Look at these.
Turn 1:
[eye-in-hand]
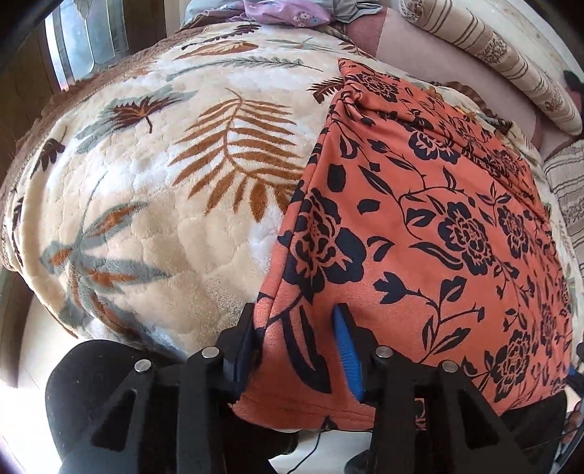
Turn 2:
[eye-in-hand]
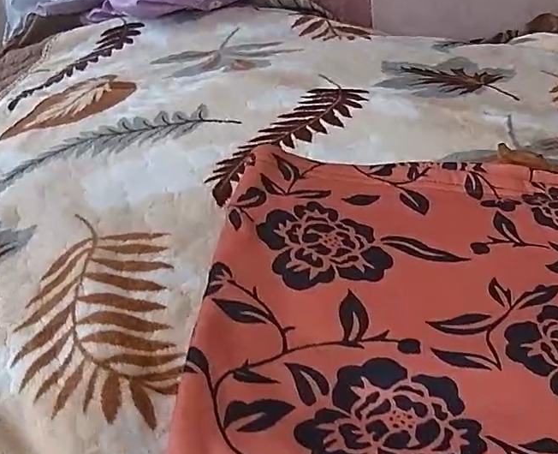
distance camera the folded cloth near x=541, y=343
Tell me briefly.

Somewhere near 8.7 inches.

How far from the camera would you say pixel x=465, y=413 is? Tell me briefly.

I'd say 7.8 inches.

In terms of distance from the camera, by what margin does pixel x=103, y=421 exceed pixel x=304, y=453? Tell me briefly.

1.6 inches more distance.

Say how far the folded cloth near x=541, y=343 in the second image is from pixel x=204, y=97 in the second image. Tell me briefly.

Approximately 15.9 inches.

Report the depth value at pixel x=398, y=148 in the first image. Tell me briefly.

Close to 8.0 inches.

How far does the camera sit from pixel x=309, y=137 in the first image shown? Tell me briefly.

Depth: 7.4 inches.

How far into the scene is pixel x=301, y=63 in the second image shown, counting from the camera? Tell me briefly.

Estimated at 23.4 inches.

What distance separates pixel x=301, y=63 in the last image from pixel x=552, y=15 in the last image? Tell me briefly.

Best guess: 14.0 inches.

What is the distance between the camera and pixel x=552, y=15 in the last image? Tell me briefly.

24.1 inches, roughly.

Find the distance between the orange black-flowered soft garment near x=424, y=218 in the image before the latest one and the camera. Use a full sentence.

The orange black-flowered soft garment near x=424, y=218 in the image before the latest one sits about 6.1 inches away.

